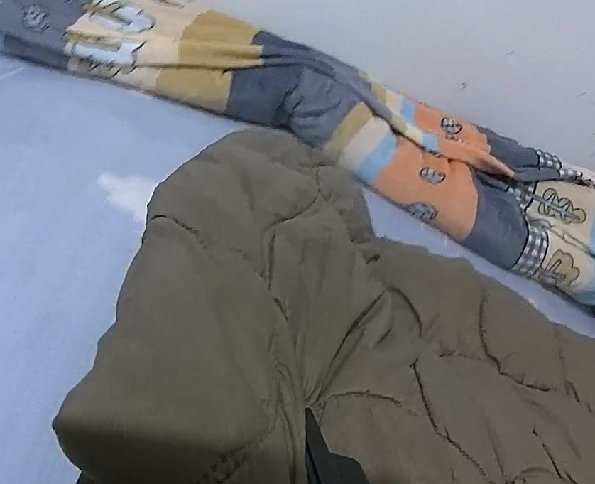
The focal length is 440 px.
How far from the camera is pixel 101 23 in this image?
59.9cm

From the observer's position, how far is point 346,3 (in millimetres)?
979

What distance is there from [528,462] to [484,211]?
0.572m

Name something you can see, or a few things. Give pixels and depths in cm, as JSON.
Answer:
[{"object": "olive quilted padded jacket", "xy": [402, 345], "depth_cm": 18.8}, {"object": "rolled patchwork blanket", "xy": [296, 82], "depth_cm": 65.2}]

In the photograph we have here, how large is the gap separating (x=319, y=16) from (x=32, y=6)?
2.237 feet

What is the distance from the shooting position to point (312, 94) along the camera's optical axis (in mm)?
658

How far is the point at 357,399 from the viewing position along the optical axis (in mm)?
155

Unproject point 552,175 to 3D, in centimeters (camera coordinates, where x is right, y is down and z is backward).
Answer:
(53.6, -15.4, -79.5)

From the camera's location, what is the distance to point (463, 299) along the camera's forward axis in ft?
0.744

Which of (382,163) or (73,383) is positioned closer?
(73,383)

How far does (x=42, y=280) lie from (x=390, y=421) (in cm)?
26.2

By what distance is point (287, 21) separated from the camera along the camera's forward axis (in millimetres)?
1016

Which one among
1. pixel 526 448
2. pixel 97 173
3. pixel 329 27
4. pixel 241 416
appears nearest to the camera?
pixel 241 416

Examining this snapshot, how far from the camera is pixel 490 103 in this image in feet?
3.483

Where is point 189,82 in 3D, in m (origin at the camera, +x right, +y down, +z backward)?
(-0.155, -0.247, -0.624)

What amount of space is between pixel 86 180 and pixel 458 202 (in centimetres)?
54.3

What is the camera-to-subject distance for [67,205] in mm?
358

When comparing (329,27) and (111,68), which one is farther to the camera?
(329,27)
